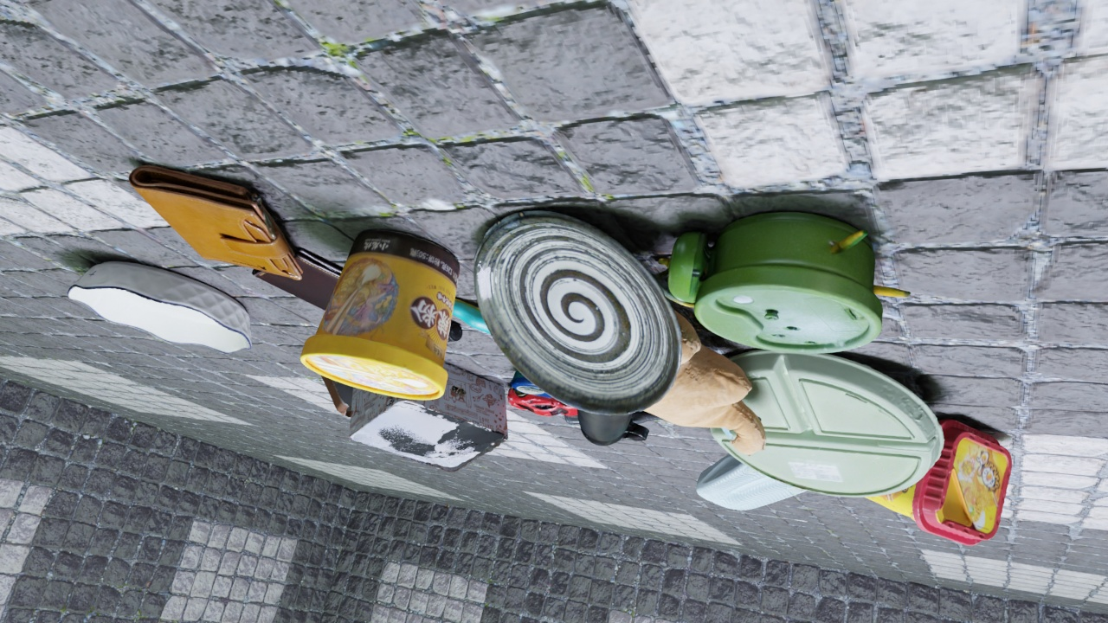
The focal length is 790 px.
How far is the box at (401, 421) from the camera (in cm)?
108.0
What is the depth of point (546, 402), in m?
1.030
